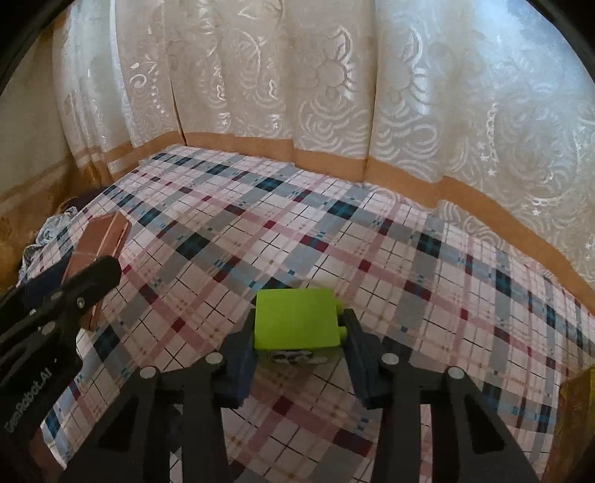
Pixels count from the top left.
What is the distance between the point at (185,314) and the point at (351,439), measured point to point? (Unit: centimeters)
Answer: ~12.5 cm.
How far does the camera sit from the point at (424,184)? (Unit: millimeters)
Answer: ~188 mm.
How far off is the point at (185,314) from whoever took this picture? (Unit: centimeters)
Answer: ~13.4 cm.
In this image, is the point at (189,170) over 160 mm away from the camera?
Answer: Yes.
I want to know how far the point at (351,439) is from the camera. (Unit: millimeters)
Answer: ~86 mm.
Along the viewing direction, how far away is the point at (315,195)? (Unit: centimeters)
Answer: ~21.7 cm.
